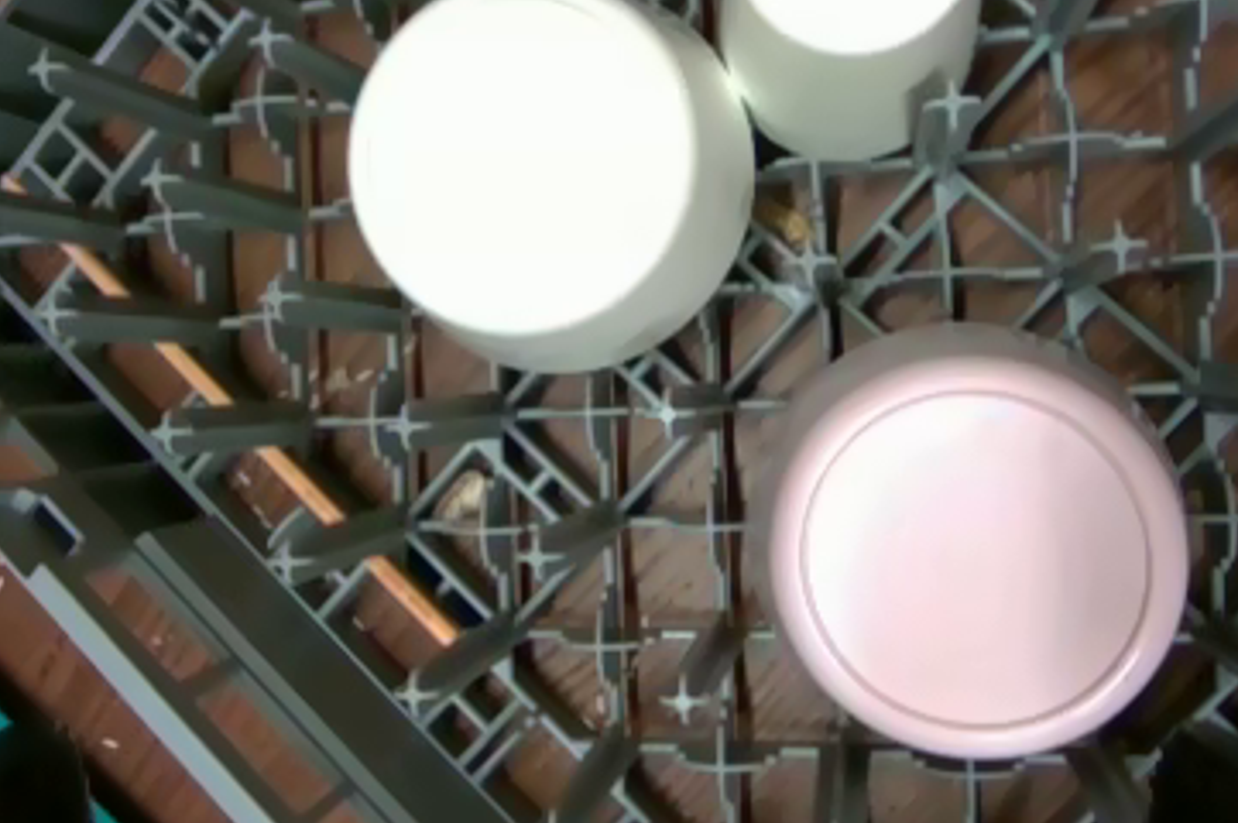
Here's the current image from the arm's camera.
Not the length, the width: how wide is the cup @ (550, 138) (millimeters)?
My estimate is 112mm.
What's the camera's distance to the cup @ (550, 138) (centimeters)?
About 29.5cm.
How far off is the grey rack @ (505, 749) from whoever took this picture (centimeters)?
Looks like 38.4cm.
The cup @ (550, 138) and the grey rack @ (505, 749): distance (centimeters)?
It's about 21.3cm.
